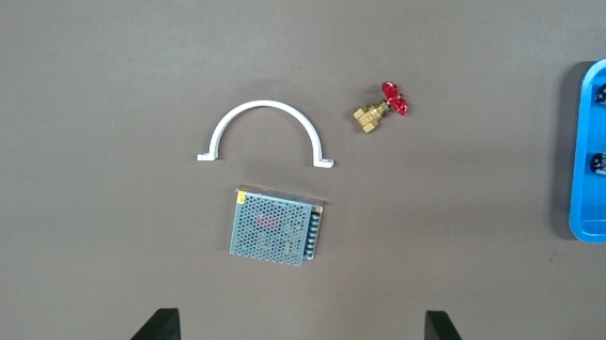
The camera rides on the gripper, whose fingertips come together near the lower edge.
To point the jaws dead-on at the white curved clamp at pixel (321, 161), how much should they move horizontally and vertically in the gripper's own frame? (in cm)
Move the gripper 0.1 centimeters left and 4.5 centimeters up.
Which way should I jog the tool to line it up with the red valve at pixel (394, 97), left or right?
The answer is right.
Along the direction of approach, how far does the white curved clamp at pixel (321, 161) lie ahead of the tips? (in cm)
Approx. 44.3 centimeters.
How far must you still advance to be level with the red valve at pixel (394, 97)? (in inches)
16.2 inches in the pointing direction.
